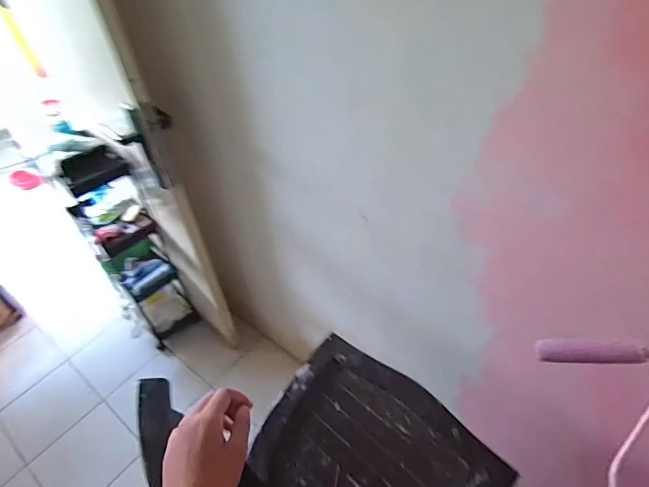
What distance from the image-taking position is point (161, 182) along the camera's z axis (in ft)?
4.069

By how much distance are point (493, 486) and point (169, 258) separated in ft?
4.676

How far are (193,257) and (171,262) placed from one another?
0.320 m

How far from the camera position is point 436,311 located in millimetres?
1013

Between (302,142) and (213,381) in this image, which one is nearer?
(302,142)

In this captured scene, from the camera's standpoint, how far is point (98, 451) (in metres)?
1.595

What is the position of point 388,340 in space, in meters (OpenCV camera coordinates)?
(0.188, 0.285, 1.222)

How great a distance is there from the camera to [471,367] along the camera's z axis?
40.53 inches

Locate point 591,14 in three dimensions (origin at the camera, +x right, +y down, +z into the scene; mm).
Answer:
(329, -282, 514)

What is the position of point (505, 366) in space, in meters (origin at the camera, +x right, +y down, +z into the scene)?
(0.404, 0.274, 0.932)

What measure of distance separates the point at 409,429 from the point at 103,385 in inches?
61.41

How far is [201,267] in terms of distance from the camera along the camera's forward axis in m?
1.470

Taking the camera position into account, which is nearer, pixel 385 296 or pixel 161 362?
pixel 385 296

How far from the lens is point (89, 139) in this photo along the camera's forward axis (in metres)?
1.471

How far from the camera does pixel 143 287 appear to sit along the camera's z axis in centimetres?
167.7

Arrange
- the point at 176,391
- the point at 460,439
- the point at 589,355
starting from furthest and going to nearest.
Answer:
the point at 176,391
the point at 460,439
the point at 589,355

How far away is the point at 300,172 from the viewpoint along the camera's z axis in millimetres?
1058

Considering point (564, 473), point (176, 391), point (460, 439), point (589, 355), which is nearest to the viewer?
point (589, 355)

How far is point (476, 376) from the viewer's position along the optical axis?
40.59 inches

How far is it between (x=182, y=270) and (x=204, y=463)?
140.3cm

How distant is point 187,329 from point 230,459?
163.0cm

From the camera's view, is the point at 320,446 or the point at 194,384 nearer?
the point at 320,446

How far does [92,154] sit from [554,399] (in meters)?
1.472
